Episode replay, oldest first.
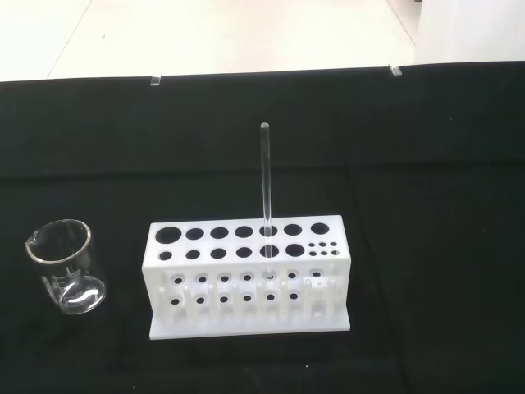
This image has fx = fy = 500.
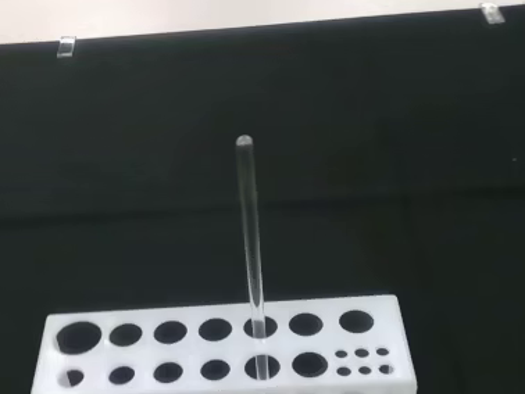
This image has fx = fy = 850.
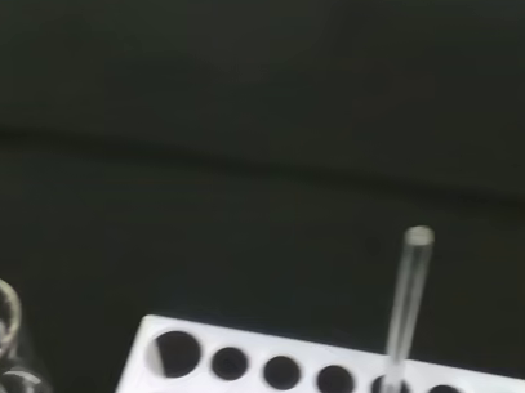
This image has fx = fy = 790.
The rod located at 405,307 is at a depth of 0.307 metres.
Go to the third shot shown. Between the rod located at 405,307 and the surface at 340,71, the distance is 0.435 metres.
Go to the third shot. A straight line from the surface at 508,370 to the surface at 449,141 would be 0.213 metres long.
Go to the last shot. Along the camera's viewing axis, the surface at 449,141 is 0.650 metres out.
